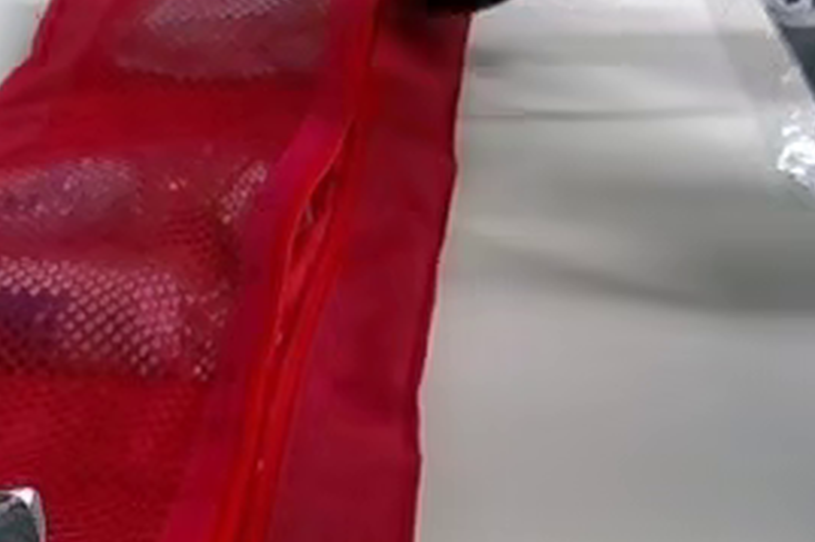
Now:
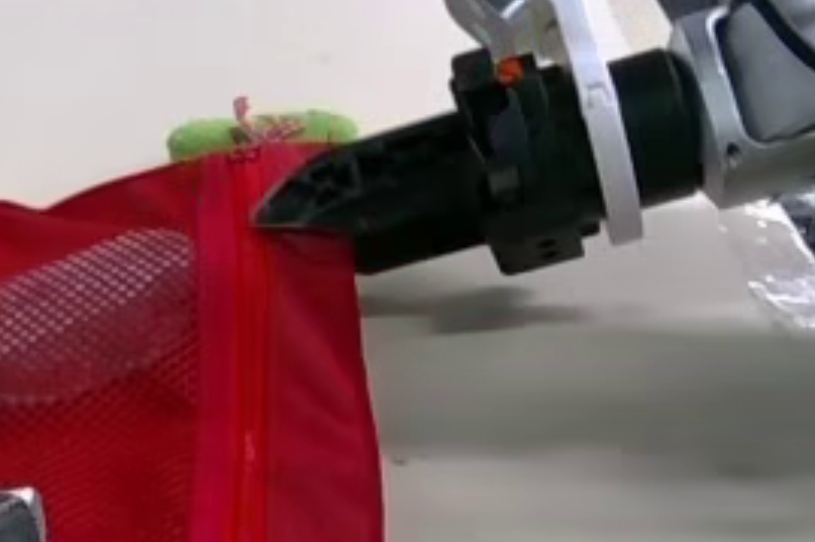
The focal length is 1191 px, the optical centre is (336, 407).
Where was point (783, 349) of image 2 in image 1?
[800, 215]
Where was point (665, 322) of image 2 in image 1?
[688, 183]
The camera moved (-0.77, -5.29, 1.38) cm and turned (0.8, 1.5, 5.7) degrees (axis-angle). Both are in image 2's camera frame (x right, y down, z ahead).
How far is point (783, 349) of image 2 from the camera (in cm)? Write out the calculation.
Match in image 1: (800, 215)
Lens distortion: small
With the camera's turn undone = (800, 215) rotated by (-0.8, -1.5, -5.7) degrees = (743, 191)
Shift in y = 191 - 349 = -158 px
Pixels from centre = 191 - 407 = -216 px
Depth = (focal length * move down - pixels from centre * move ahead) / shift = (1191 * (-5.29) - (-216) * 1.38) / (-158) = (-6300.39 - (-298.08)) / (-158) = -6002.31 / (-158) = 38.0 cm
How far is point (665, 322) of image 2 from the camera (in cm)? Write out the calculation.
Match in image 1: (688, 183)
Lens distortion: small
With the camera's turn undone = (688, 183) rotated by (-0.8, -1.5, -5.7) degrees = (631, 170)
Shift in y = 170 - 322 = -152 px
Pixels from centre = 170 - 407 = -237 px
Depth = (focal length * move down - pixels from centre * move ahead) / shift = (1191 * (-5.29) - (-237) * 1.38) / (-152) = (-6300.39 - (-327.06)) / (-152) = -5973.33 / (-152) = 39.3 cm
